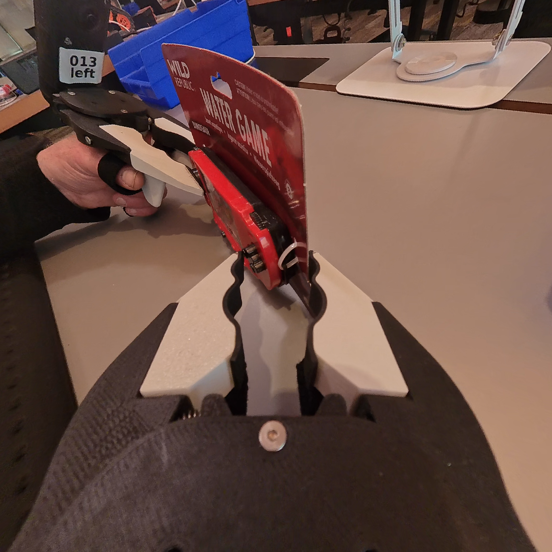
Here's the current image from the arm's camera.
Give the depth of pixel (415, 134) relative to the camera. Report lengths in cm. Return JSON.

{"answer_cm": 27.0}

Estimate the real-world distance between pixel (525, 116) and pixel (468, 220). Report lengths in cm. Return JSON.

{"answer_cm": 16.2}

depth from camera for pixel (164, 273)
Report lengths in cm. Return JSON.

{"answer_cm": 25.3}

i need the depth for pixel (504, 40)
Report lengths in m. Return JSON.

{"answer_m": 0.281}

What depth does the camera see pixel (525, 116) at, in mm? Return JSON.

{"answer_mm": 242}

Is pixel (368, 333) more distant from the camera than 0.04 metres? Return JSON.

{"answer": true}

